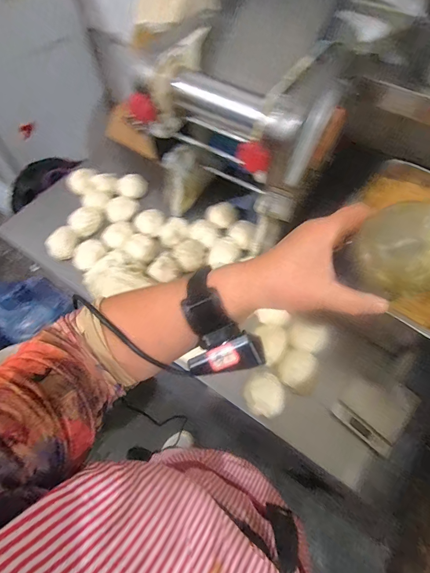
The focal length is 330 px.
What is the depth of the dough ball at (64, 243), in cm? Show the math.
Edges: (50, 256), (74, 232)
Physical span: about 7.8 cm
Span in the image = sqrt((74 - 50)^2 + (256 - 232)^2) = 34 px
Depth = focal length * physical span / span in the image = 330 * 7.8 / 34 = 75.7 cm
